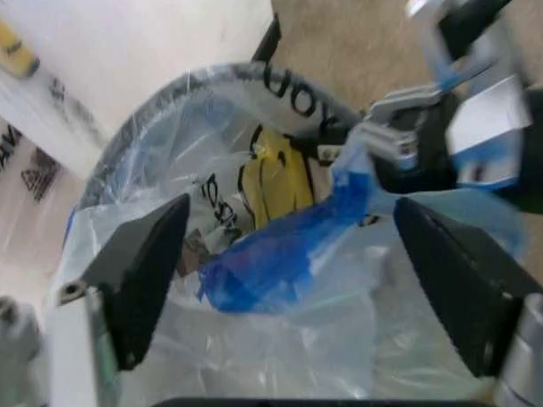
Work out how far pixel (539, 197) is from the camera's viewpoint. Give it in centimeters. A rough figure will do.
Estimated at 15 centimeters.

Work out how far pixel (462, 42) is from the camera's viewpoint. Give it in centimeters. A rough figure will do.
Estimated at 15 centimeters.

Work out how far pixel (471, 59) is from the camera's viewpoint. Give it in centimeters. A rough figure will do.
Estimated at 15 centimeters.

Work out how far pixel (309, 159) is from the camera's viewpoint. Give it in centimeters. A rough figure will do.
Estimated at 25 centimeters.

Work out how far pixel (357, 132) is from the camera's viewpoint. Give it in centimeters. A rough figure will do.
Estimated at 20 centimeters.

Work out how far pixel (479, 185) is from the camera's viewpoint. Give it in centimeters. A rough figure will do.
Estimated at 16 centimeters.

